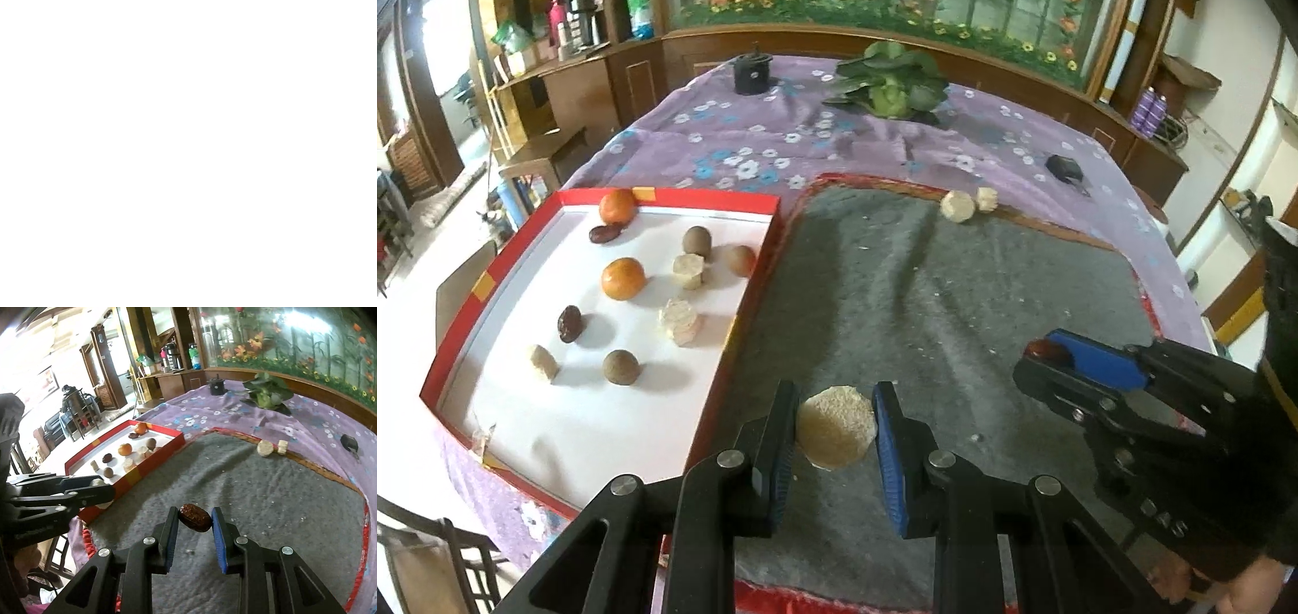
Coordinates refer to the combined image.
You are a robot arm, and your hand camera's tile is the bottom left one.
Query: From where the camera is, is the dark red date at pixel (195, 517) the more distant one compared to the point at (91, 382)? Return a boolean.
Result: false
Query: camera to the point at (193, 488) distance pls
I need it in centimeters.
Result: approx. 22.9 centimeters
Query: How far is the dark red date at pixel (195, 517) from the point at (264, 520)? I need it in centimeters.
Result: approx. 11.8 centimeters
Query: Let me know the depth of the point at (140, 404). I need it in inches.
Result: approx. 90.4 inches
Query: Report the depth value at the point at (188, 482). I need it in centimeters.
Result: approx. 24.2 centimeters
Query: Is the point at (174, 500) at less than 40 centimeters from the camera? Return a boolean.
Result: true
